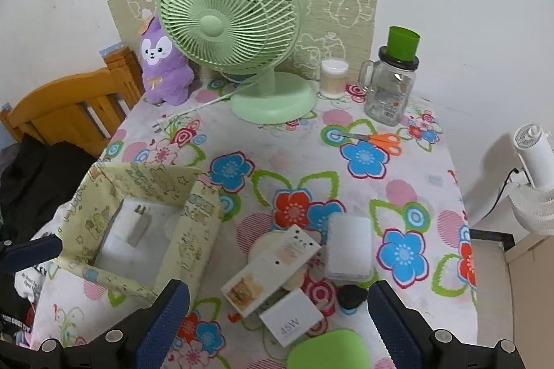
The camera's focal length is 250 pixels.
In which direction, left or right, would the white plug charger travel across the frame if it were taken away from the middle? left
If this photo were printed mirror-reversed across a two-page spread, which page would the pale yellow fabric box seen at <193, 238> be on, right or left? right
